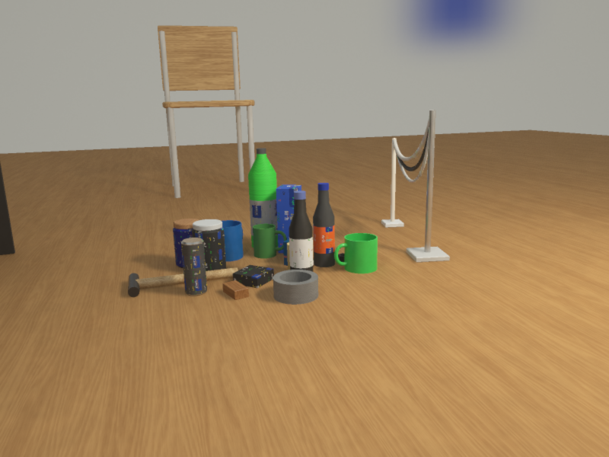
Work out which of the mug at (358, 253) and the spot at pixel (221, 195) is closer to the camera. The mug at (358, 253).
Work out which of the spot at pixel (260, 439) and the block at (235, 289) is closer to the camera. The spot at pixel (260, 439).
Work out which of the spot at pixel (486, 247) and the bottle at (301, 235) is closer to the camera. The bottle at (301, 235).
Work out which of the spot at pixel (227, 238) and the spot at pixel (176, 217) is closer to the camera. The spot at pixel (227, 238).
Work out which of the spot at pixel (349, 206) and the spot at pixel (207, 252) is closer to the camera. The spot at pixel (207, 252).
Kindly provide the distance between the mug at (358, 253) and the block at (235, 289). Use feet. ~1.1 ft.
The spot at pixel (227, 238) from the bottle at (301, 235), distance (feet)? ~1.0 ft.
